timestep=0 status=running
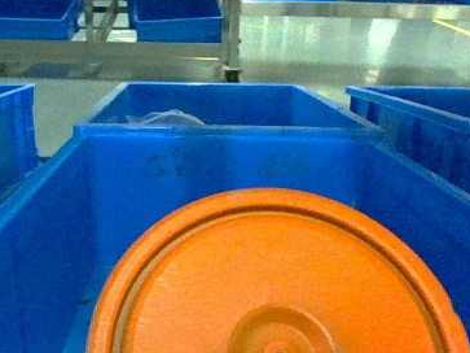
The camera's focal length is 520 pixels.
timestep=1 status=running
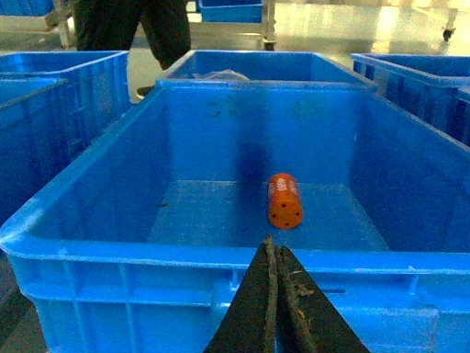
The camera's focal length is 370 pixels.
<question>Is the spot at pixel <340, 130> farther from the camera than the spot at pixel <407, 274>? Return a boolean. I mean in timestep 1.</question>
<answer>True</answer>
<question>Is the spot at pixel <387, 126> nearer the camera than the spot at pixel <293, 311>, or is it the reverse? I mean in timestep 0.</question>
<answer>spot at pixel <293, 311></answer>
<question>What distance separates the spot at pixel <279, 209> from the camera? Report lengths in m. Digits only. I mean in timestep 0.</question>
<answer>0.07</answer>
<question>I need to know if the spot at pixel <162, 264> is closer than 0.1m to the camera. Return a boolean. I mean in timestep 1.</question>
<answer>False</answer>
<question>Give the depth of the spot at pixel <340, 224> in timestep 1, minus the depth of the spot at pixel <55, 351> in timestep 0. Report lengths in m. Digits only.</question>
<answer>0.11</answer>
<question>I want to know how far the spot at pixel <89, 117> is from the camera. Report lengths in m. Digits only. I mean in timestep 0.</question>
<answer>0.62</answer>
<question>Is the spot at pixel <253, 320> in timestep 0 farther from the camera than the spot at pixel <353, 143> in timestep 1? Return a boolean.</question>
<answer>False</answer>
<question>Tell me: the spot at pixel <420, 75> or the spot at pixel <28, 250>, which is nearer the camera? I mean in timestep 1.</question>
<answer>spot at pixel <28, 250></answer>
